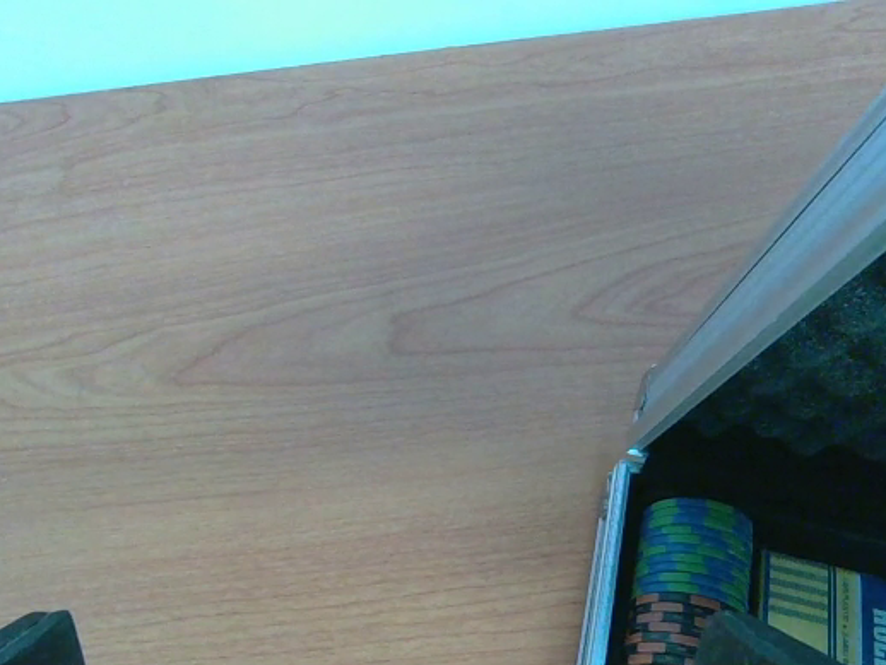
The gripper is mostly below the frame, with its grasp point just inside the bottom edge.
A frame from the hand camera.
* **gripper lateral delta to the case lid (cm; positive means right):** 8.4
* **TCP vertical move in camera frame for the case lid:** up
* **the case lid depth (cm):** 11.4
